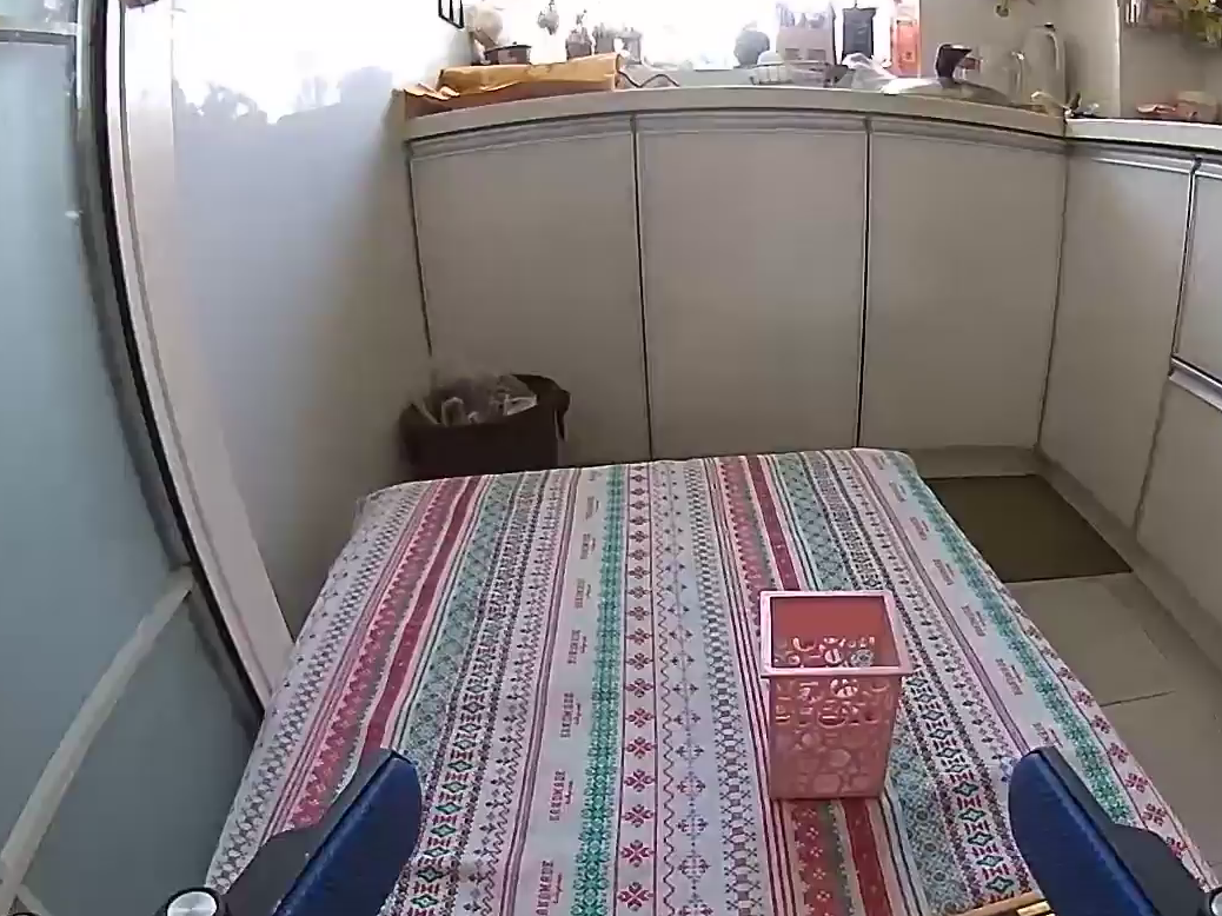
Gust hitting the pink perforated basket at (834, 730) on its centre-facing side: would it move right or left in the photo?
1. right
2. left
1. right
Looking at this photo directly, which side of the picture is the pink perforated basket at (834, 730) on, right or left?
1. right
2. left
1. right
